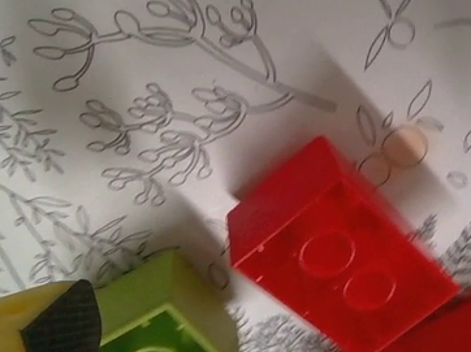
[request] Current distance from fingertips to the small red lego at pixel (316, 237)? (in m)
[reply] 0.019 m.
